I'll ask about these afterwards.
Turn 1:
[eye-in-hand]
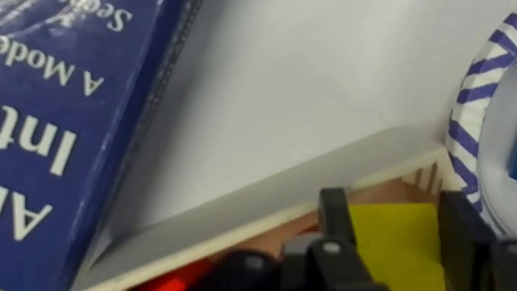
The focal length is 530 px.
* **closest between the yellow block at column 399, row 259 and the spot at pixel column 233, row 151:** yellow block at column 399, row 259
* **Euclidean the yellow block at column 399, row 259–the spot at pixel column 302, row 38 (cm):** 11
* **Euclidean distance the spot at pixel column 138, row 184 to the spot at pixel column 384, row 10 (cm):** 13
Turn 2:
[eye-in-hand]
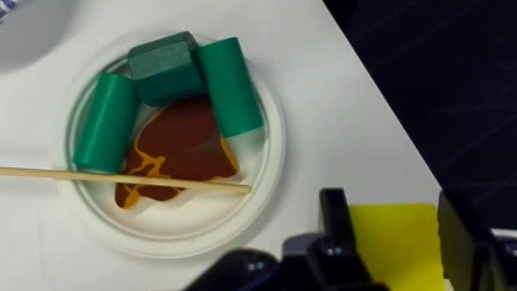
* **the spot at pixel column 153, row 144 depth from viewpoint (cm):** 36
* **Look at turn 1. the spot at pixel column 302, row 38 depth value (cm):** 24
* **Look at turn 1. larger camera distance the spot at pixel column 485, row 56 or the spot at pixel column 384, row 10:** spot at pixel column 384, row 10
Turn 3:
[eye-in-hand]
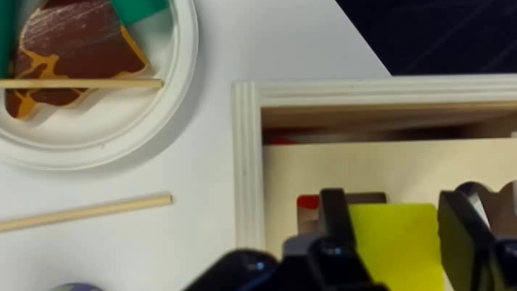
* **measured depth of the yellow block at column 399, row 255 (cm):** 17
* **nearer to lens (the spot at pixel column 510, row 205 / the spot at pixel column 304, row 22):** spot at pixel column 510, row 205
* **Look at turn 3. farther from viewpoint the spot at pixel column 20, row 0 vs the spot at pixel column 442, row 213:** spot at pixel column 20, row 0
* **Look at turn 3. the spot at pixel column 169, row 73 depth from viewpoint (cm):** 32
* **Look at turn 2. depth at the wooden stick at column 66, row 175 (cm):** 35
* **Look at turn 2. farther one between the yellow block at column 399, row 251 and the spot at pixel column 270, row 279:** yellow block at column 399, row 251
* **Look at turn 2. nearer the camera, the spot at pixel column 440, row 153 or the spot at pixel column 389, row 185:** spot at pixel column 389, row 185
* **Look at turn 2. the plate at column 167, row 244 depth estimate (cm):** 34
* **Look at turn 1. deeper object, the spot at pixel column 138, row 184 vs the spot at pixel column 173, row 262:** spot at pixel column 138, row 184
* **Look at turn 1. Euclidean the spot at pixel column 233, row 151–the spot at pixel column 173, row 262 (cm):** 6
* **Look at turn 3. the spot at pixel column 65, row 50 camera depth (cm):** 31
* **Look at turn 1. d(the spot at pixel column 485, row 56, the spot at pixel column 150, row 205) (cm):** 16
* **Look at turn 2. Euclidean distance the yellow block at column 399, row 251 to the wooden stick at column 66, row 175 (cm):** 24
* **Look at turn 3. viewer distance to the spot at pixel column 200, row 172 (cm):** 33
